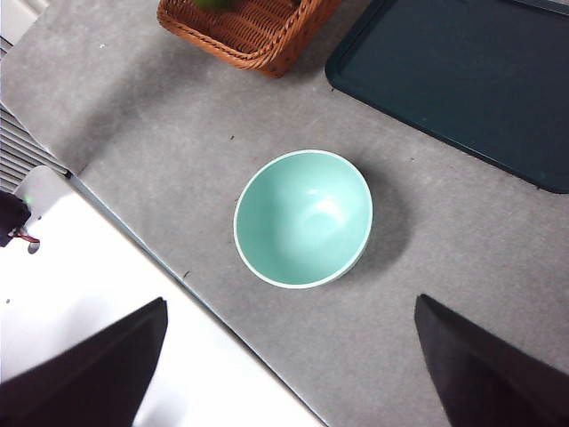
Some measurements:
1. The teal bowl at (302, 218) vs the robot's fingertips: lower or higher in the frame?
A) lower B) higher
B)
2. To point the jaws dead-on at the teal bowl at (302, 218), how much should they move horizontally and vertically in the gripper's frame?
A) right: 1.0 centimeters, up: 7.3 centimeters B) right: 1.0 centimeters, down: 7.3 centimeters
B)
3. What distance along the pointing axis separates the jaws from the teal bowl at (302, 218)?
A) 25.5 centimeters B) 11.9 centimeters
A)
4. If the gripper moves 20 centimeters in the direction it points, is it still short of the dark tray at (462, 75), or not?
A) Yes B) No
A)
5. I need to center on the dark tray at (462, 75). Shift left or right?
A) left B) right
B)
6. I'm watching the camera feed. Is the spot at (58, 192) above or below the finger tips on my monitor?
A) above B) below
A)
